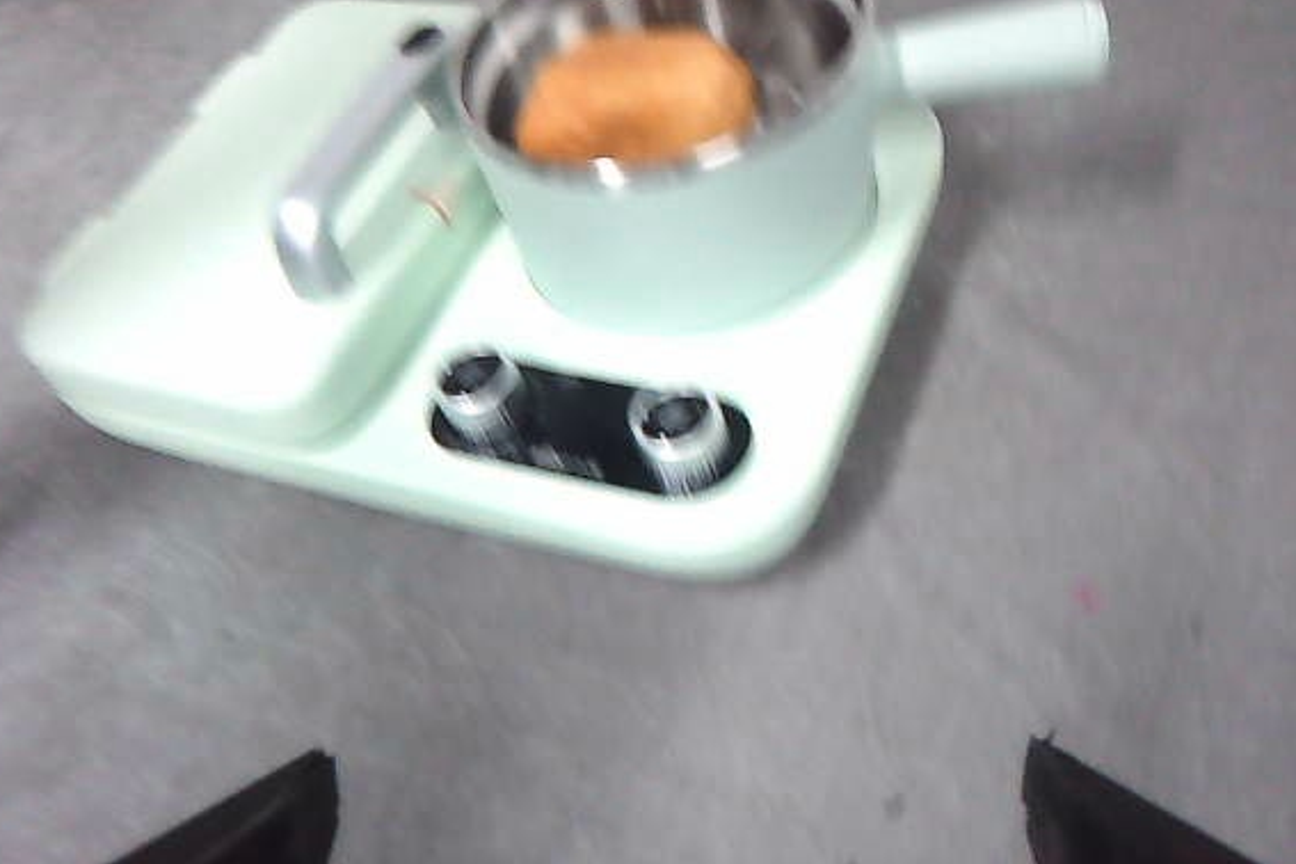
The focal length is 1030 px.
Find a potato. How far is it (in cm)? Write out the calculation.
Pixel: (634, 97)
Endpoints: (517, 121), (751, 79)
Size in the image = √((751 − 517)² + (121 − 79)²) = 238 px
Real size ≈ 8.8 cm
Distance = focal length × real size / size in the image = 1030 × 8.8 / 238 = 38.1 cm
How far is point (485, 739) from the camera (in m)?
0.393
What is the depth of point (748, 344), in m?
0.402
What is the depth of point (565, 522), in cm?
37.7
